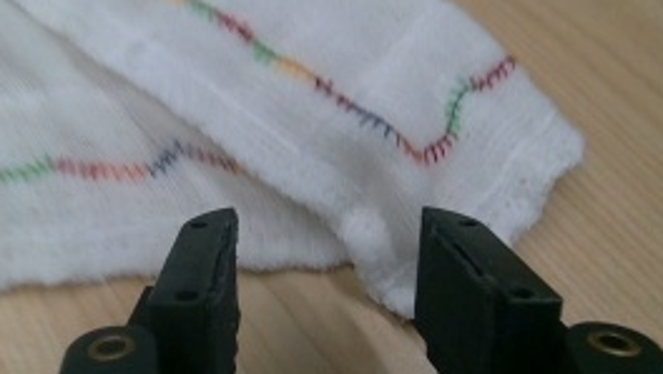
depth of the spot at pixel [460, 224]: 3.6 in.
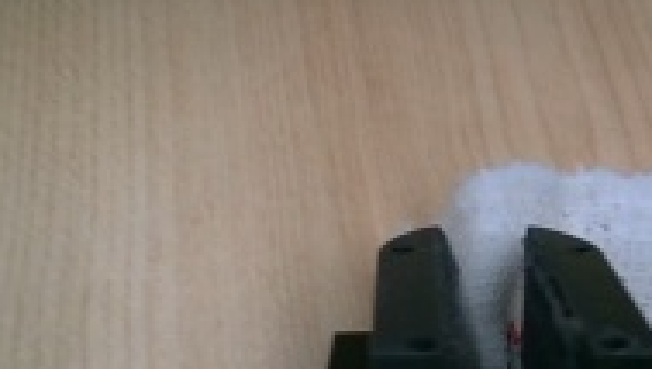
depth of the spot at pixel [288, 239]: 4.7 in.
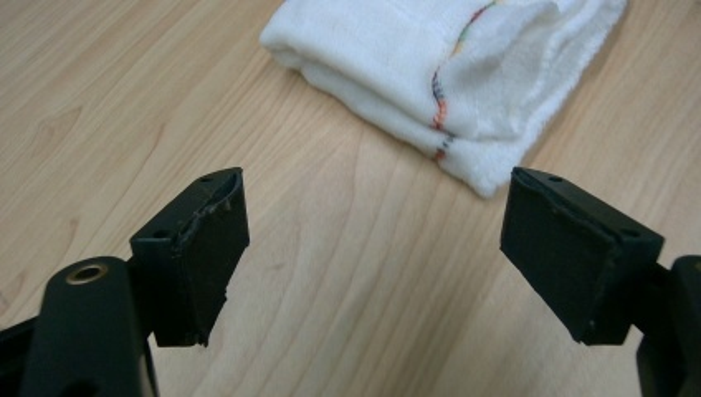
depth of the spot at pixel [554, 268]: 3.3 in.
